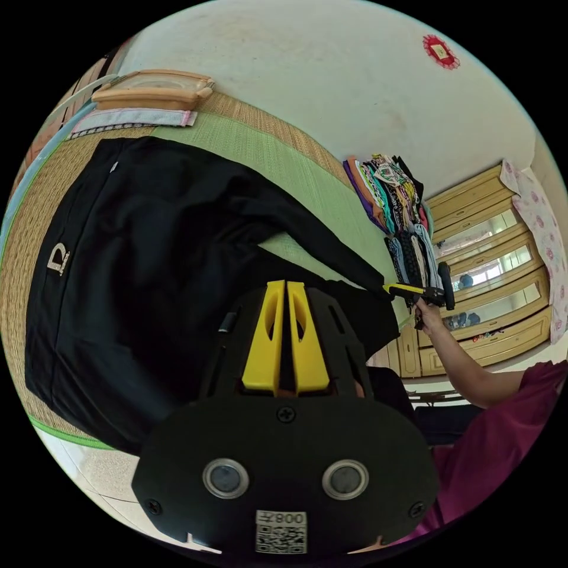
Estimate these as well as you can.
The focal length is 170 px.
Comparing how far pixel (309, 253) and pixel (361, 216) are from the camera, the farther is pixel (361, 216).
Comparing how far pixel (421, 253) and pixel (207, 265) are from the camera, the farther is pixel (421, 253).
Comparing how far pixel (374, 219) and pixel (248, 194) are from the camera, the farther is pixel (374, 219).
